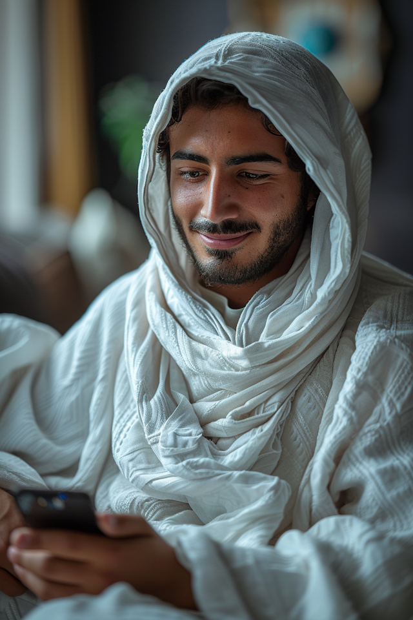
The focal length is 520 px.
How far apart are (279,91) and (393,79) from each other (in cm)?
217

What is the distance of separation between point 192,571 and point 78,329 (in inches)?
29.9

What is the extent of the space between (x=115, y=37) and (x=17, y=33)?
0.60 m

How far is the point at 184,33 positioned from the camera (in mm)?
3191

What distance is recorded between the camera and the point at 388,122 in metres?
2.84

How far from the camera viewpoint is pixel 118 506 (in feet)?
3.49

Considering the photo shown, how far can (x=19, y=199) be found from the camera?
3193mm

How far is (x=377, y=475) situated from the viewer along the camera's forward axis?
855 mm

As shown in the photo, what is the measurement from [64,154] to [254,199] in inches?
97.3

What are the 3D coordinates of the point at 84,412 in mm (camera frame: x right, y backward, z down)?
(-288, -1235, 242)

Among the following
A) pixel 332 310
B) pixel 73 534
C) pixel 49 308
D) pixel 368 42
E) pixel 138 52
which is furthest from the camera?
pixel 138 52

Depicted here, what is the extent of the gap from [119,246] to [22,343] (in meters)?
1.56

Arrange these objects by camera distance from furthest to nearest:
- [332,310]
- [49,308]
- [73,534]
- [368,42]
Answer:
[368,42], [49,308], [332,310], [73,534]

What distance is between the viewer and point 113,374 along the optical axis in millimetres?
1218

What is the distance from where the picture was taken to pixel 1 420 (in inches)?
48.7

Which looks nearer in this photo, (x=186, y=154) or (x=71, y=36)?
(x=186, y=154)

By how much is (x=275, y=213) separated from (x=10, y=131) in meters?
2.57

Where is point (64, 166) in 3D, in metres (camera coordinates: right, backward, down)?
(-0.88, -3.22, -0.88)

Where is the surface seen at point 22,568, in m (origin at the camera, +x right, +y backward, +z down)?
(-0.28, -0.79, 0.39)

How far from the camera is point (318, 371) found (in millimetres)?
1036

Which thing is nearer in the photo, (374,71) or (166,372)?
(166,372)

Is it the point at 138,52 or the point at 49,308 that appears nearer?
the point at 49,308

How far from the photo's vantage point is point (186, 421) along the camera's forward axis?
3.47 ft
